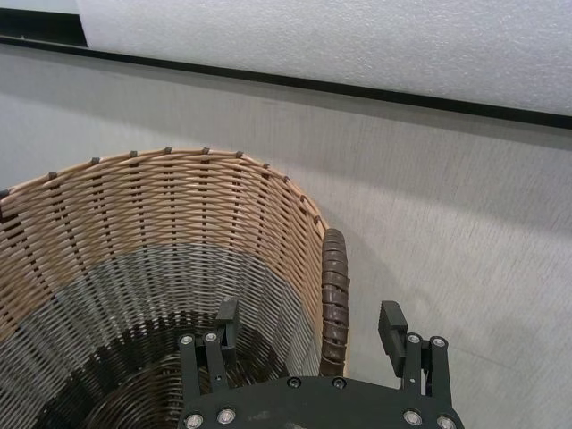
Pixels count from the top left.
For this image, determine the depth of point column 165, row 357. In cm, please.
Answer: 50.2 cm.
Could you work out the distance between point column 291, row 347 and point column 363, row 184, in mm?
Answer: 226 mm.
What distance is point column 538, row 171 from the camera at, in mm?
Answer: 360 mm.
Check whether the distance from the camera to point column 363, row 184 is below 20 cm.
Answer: No.
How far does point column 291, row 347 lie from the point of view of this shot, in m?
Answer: 0.431 m.
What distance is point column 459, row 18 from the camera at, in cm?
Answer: 31.0 cm.
